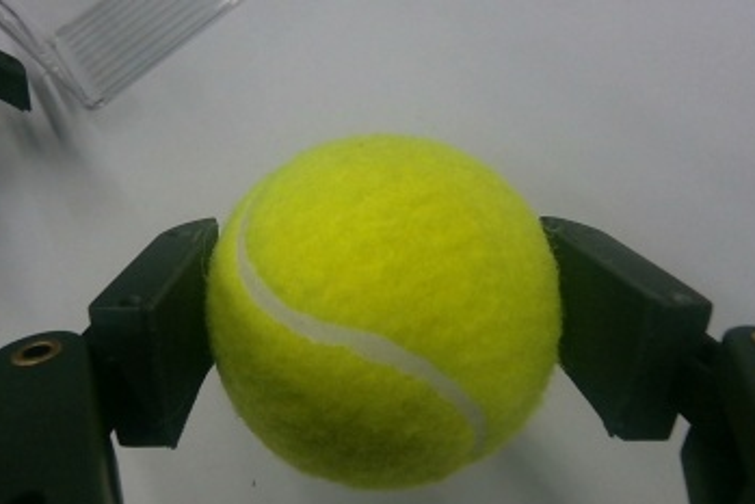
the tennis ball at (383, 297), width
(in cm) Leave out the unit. 6.2
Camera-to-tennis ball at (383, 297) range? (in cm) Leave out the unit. 7.0
